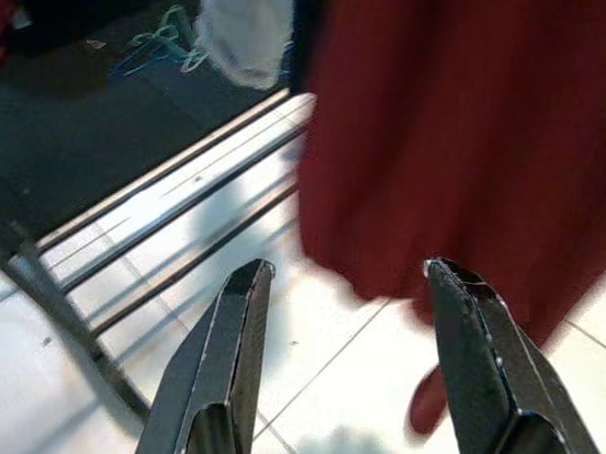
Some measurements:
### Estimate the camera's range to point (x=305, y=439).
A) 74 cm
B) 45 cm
A)

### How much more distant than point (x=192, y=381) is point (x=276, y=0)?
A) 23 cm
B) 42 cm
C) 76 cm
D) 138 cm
B)

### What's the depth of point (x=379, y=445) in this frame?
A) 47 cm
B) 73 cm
B)

